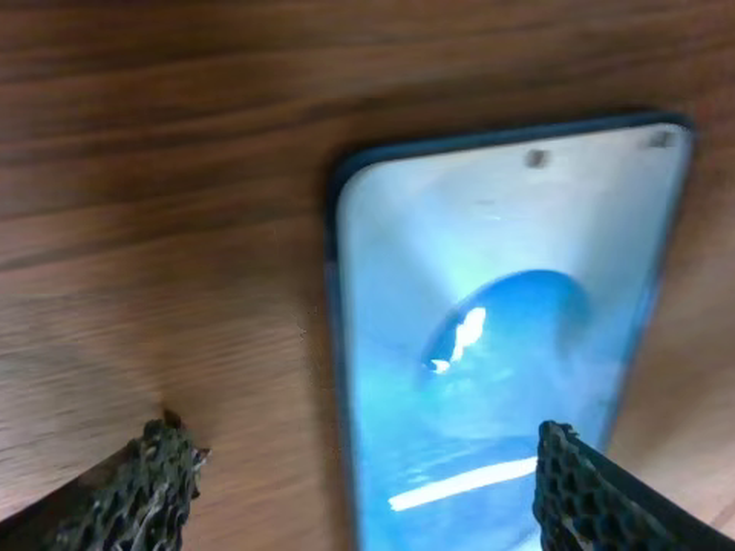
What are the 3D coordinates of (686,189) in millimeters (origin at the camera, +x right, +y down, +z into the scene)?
(76, -21, 117)

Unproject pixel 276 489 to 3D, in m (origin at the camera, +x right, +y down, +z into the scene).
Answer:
(-0.021, 0.049, 0.113)

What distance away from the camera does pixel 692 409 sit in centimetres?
17.0

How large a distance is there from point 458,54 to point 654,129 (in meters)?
0.04

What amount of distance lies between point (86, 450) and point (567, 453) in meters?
0.09

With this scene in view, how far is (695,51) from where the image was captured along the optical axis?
100 mm

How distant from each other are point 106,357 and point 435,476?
0.261ft

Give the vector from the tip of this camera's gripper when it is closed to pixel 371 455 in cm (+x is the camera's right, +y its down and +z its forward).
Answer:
(0.1, 0.6, 1.6)

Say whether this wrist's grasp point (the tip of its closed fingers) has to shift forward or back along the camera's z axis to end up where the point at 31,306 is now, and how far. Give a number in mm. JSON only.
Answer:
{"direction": "back", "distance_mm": 19}

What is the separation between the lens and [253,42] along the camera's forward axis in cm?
7.0

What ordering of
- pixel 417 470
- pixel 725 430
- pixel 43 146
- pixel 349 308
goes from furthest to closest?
pixel 725 430 > pixel 417 470 > pixel 349 308 > pixel 43 146

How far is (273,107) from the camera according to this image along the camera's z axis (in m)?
0.07

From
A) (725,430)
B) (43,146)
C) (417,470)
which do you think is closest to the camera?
(43,146)

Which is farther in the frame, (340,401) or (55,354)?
(340,401)

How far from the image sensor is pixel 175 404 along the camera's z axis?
0.09m

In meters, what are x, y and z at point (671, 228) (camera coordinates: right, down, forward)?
(0.075, -0.012, 0.122)

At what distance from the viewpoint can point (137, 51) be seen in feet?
0.22

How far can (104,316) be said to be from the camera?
8.1 centimetres

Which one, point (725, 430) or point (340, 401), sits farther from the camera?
point (725, 430)

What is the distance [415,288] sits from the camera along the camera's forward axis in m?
0.09

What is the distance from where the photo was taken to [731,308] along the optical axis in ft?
0.49

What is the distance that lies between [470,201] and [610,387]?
0.248 ft

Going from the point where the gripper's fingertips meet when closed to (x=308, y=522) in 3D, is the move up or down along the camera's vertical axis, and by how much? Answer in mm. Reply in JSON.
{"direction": "down", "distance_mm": 27}

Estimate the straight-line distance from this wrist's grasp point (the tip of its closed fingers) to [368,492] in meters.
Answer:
0.03

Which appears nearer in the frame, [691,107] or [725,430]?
[691,107]

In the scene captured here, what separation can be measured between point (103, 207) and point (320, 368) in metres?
0.05

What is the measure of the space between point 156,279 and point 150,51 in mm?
34
